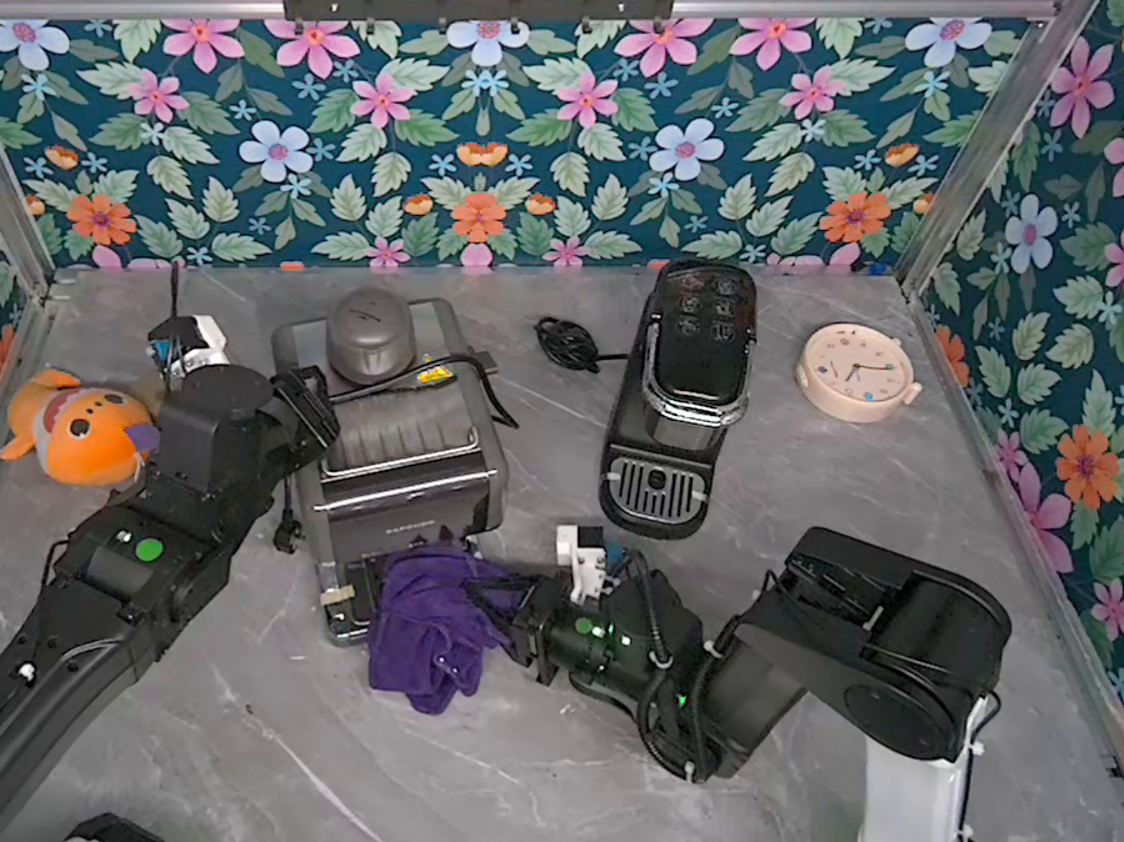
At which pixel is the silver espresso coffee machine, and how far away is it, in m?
(418, 459), 0.701 m
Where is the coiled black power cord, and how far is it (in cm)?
(565, 342), 108.8 cm
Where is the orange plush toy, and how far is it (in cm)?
(76, 434), 95.4 cm
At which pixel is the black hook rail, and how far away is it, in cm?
(366, 6), 93.9 cm
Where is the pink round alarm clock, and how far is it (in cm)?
(859, 372), 108.5 cm
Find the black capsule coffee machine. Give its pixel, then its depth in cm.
(687, 394), 82.2 cm
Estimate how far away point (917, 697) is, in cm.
49.1
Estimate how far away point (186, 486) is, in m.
0.562
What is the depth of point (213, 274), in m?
1.244
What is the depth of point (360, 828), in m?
0.804
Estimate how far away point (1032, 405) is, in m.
1.046
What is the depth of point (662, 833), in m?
0.803
